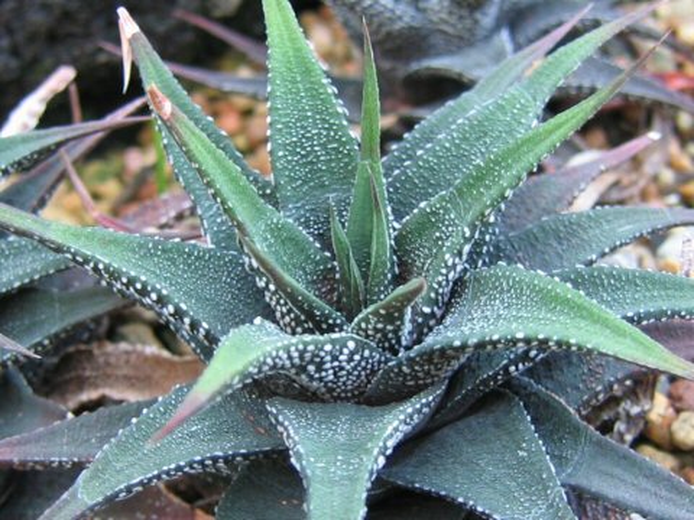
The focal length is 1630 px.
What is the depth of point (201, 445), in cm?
22.4
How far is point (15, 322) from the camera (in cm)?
26.3
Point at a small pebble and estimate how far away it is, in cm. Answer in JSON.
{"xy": [660, 422], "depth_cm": 27.9}
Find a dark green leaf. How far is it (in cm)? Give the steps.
Pixel: (476, 205)
Edges: (415, 327), (632, 70)
Size in pixels = √((632 − 415)² + (327 − 70)²) = 336 px
Physical size ≈ 4.6 cm
Depth = focal length × physical size / size in pixels = 1630 × 4.6 / 336 = 22.3 cm
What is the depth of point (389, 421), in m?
0.216
